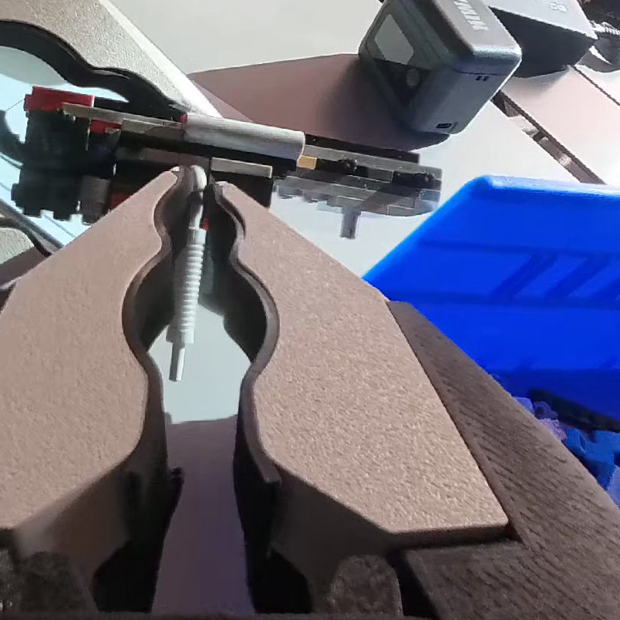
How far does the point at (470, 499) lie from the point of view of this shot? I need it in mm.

75 mm

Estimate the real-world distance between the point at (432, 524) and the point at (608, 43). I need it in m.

0.529 m

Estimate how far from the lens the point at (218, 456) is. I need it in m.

0.217 m

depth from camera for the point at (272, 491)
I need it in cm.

7.4 cm

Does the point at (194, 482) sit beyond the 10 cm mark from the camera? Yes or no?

yes

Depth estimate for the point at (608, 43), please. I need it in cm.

50.0 cm

